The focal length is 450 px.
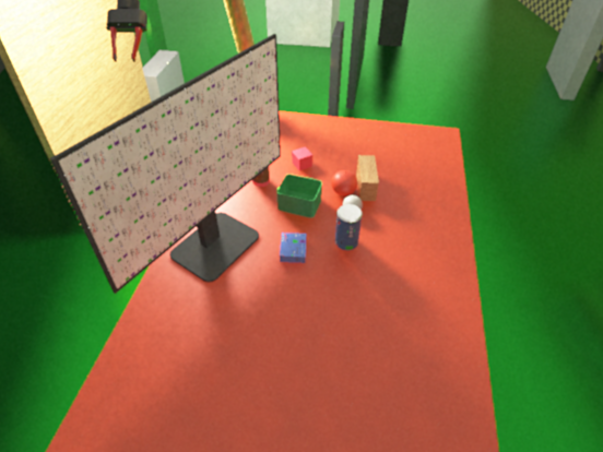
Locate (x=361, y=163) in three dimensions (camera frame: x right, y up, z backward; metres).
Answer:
(0.187, 0.200, -1.404)

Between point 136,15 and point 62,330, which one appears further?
point 62,330

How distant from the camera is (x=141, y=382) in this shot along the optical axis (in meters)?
0.989

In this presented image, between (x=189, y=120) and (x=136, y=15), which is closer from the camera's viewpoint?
(x=189, y=120)

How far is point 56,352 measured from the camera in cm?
187.7

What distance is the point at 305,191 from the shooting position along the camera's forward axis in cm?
140.4

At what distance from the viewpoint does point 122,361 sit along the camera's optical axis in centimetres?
102.1

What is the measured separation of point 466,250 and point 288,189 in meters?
0.551

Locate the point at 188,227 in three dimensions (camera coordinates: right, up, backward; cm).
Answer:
(-28.5, -0.3, -111.2)

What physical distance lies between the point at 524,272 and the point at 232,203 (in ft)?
5.042

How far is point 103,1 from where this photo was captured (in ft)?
6.915

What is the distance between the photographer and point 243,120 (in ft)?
3.631

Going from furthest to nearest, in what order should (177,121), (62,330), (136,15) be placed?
(62,330) → (136,15) → (177,121)

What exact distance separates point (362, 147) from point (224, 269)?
2.289 feet

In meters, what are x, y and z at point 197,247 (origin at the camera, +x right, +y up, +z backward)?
(-0.294, -0.058, -1.245)

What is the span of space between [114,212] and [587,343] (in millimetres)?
1948

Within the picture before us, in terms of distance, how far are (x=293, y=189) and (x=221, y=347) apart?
564 mm

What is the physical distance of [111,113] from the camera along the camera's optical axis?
234.4 cm

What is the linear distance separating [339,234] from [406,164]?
0.459 metres

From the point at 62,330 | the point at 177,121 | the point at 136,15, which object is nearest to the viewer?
the point at 177,121

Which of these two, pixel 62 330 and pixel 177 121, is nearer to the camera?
pixel 177 121

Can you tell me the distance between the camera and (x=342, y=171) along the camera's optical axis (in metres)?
1.376

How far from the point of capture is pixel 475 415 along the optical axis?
0.956 meters
